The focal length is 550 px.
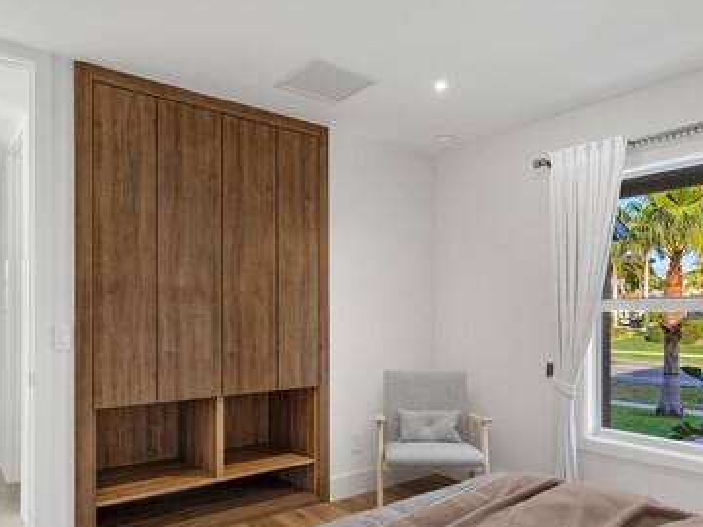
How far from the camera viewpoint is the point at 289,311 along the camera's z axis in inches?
144

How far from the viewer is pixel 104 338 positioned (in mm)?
2938

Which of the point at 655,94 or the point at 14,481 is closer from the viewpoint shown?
the point at 655,94

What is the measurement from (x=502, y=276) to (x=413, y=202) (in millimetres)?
978

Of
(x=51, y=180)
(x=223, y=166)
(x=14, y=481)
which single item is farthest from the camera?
(x=14, y=481)

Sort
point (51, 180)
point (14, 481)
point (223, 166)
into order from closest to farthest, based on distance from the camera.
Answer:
point (51, 180)
point (223, 166)
point (14, 481)

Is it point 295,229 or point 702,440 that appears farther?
point 295,229

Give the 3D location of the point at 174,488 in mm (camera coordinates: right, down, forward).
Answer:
(-1026, 1322, 3140)

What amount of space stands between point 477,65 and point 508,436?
7.90 ft

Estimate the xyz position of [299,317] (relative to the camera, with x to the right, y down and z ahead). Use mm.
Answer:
(-342, 374, 3716)

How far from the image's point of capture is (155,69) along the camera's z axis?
3.08 meters

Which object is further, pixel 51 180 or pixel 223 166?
pixel 223 166

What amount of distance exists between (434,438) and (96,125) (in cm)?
277

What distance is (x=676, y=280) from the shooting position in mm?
3153

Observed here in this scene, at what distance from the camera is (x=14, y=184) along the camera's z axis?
13.4ft

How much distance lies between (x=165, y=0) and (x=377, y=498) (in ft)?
10.0

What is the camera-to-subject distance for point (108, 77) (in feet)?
10.1

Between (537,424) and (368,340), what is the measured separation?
1.33m

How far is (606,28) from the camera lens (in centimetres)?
259

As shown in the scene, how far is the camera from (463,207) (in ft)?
14.0

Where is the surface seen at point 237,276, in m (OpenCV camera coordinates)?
(-0.70, 0.09, 3.44)

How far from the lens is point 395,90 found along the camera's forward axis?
3.34 m

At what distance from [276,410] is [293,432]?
0.26 metres
